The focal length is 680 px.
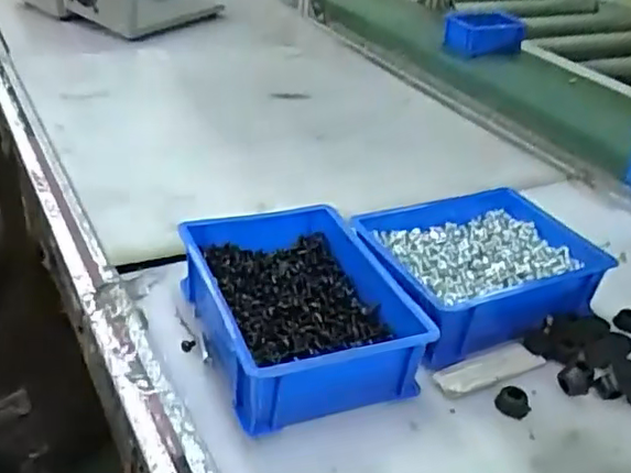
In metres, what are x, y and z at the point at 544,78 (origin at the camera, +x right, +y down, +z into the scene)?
(0.422, -0.291, 1.258)

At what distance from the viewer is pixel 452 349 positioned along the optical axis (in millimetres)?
541

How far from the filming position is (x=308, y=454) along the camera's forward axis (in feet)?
1.52

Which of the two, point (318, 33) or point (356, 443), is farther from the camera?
point (318, 33)

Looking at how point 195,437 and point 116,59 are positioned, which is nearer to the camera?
point 195,437

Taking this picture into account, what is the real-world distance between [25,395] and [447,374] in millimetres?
1013

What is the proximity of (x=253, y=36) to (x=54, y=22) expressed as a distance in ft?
1.20

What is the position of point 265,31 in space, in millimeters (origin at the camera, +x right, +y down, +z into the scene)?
(-89, -368, 1208)

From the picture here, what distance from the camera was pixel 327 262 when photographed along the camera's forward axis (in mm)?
592

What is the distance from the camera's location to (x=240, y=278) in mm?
565

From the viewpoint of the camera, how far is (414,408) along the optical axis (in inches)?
20.08

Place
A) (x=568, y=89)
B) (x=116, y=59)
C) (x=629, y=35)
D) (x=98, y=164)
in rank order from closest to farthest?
(x=98, y=164) → (x=116, y=59) → (x=568, y=89) → (x=629, y=35)

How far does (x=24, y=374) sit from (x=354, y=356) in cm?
101.1

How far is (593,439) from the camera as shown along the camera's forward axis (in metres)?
0.50

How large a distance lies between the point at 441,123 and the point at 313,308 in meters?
0.44

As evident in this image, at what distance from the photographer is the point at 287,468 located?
0.46 metres

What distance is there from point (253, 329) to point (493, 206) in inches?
11.69

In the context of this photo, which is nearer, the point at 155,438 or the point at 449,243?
the point at 155,438

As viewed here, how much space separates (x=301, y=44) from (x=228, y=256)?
2.441 ft

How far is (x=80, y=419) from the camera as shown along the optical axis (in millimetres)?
1272

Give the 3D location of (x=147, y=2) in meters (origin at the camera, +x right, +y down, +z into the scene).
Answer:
(-0.329, -0.456, 1.308)

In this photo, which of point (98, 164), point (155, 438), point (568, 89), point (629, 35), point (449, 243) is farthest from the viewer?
point (629, 35)

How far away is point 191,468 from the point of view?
43.8 cm
